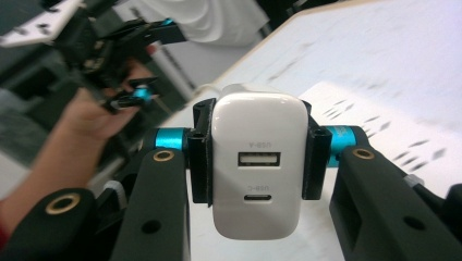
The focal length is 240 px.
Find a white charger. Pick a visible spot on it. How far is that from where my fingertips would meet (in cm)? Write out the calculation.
Where the fingertips would meet: at (249, 144), depth ≈ 11.2 cm
White charger: at (260, 116), depth ≈ 8.0 cm
Forward = object depth − fingertip depth = 8.0 − 11.2 = -3.2 cm
Right of the fingertips ≈ 0.1 cm
Down from the fingertips ≈ -1.1 cm
Distance = √(forward² + right² + down²) = √((-3.2)² + 0.1² + (-1.1)²) = 3.4 cm
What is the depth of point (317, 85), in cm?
27.4
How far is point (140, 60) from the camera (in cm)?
29.9
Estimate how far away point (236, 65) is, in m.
0.58
